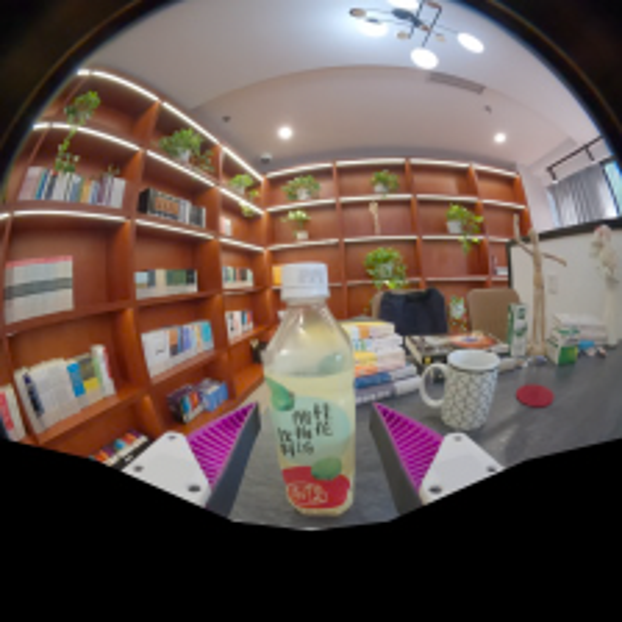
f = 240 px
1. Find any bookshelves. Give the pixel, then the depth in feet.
(140,279), 3.8 ft
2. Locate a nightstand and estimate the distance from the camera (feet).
Nightstand not visible
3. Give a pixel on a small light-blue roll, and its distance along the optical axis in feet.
No small light-blue roll in this image
